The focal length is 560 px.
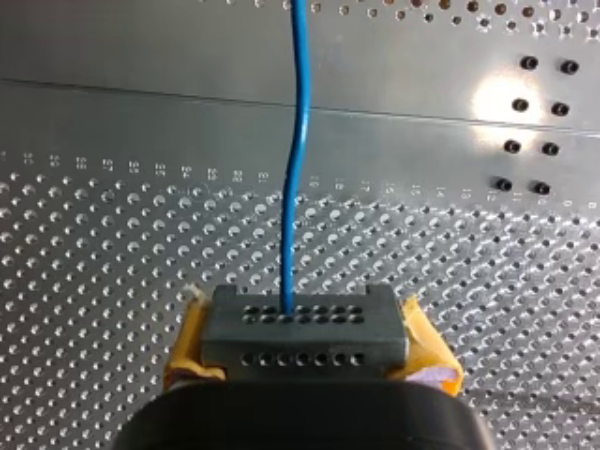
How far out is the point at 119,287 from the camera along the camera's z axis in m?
0.46

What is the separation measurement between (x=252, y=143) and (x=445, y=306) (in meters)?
0.21

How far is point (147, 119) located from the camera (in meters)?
0.43

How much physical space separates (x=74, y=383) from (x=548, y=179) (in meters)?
0.43

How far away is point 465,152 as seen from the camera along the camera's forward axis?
0.44 meters

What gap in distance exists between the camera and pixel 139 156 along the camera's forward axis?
1.423 ft

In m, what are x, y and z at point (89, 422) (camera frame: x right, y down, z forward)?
(-0.188, 0.177, 0.499)

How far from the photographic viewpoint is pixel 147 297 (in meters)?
0.47

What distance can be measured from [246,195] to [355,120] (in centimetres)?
10.2

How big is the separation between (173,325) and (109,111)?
0.591 feet

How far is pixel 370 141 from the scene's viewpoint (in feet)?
1.42

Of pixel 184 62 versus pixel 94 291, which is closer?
pixel 184 62

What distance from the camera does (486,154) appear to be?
1.435 ft

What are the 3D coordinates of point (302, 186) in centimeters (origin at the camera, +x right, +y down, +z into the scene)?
(0.2, -3.0, 44.3)

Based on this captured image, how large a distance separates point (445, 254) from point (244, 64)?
8.53 inches

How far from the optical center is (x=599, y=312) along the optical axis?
0.48 meters

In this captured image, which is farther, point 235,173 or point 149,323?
point 149,323

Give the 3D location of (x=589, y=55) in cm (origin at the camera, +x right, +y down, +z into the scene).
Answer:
(21.0, -12.3, 41.8)

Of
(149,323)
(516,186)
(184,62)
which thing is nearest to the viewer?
(184,62)

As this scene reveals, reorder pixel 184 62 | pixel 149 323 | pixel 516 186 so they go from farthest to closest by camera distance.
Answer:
pixel 149 323 → pixel 516 186 → pixel 184 62

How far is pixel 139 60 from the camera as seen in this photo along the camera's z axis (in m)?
0.41

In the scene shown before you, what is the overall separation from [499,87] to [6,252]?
1.325ft

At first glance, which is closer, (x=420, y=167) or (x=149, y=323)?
(x=420, y=167)
